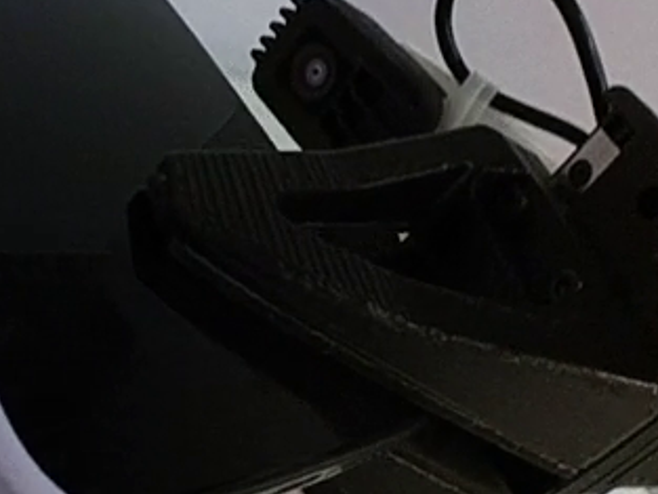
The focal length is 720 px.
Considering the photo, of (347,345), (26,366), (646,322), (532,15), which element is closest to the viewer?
(26,366)

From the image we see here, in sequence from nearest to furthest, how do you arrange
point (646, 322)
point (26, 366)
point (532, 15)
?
point (26, 366) < point (646, 322) < point (532, 15)

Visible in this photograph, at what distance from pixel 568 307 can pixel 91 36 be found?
0.099 m

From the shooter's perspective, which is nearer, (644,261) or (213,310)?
(213,310)

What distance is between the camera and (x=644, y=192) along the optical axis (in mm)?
134

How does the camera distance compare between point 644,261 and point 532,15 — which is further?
point 532,15

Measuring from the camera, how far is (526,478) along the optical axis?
110mm

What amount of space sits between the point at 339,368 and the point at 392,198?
0.121 ft

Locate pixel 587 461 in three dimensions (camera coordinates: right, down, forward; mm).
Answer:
(40, 33, 101)

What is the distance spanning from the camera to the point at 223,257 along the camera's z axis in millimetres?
91

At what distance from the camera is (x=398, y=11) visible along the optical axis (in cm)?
83.7

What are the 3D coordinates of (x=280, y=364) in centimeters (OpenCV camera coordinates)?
(-0.6, 1.6, 9.5)

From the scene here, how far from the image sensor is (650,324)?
0.367 feet

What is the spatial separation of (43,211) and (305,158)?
43mm

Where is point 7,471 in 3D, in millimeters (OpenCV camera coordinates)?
(-30, 23, 62)

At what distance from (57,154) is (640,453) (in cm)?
10.7

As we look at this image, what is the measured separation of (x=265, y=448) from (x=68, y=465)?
2.6 cm

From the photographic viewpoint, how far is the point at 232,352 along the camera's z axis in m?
0.095

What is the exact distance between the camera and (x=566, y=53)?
29.35 inches

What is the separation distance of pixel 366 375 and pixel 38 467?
4.4cm

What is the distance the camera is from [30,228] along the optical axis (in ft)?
0.271

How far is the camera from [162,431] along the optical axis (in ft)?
0.260
